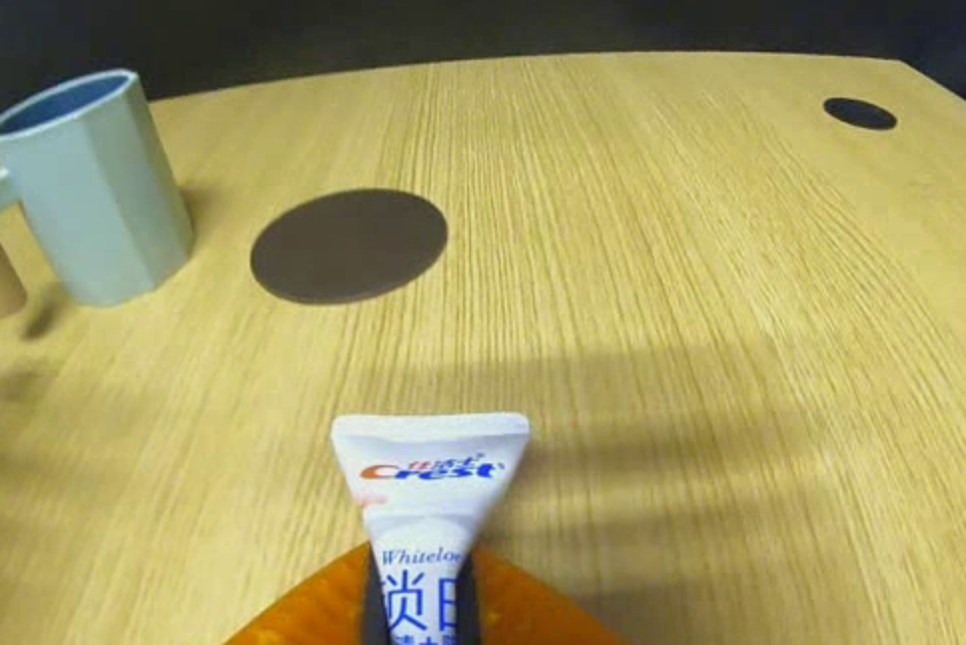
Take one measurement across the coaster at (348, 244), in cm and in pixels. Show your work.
Actual span ≈ 9.1 cm
Edges: (250, 268), (445, 225)
Span in the image = √((445 − 250)² + (268 − 225)²) = 200 px
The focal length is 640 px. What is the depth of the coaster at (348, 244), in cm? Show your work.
Distance from the camera = focal length × actual span ÷ span in the image = 640 × 9.1 ÷ 200 = 29.1 cm
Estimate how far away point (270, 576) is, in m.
0.16
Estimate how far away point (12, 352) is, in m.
0.25
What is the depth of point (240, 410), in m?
0.21
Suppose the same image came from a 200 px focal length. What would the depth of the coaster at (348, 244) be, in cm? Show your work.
Distance from the camera = focal length × actual span ÷ span in the image = 200 × 9.1 ÷ 200 = 9.1 cm
